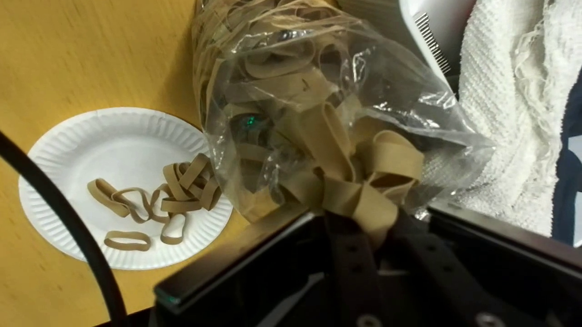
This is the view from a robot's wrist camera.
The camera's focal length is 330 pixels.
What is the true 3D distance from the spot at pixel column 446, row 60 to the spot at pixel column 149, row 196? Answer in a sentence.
A straight line from the spot at pixel column 446, row 60 to the spot at pixel column 149, row 196 would be 37.4 centimetres long.
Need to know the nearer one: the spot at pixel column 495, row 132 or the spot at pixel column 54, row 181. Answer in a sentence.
When the spot at pixel column 495, row 132 and the spot at pixel column 54, row 181 are compared by distance to the camera, the closer is the spot at pixel column 495, row 132.
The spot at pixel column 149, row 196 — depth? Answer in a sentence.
The depth at the spot at pixel column 149, row 196 is 40.2 centimetres.
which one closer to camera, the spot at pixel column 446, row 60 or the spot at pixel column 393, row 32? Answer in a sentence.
Between the spot at pixel column 446, row 60 and the spot at pixel column 393, row 32, the one that comes first in depth is the spot at pixel column 393, row 32.
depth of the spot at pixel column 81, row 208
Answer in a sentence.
Judging by eye, the spot at pixel column 81, row 208 is 38.6 centimetres from the camera.
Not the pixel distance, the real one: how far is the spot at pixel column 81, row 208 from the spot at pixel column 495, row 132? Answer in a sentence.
The spot at pixel column 81, row 208 and the spot at pixel column 495, row 132 are 42.8 centimetres apart.
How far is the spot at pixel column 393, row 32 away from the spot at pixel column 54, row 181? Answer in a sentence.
The distance from the spot at pixel column 393, row 32 to the spot at pixel column 54, row 181 is 36.7 centimetres.
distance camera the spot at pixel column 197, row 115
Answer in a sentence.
The spot at pixel column 197, row 115 appears at a camera distance of 36.6 centimetres.
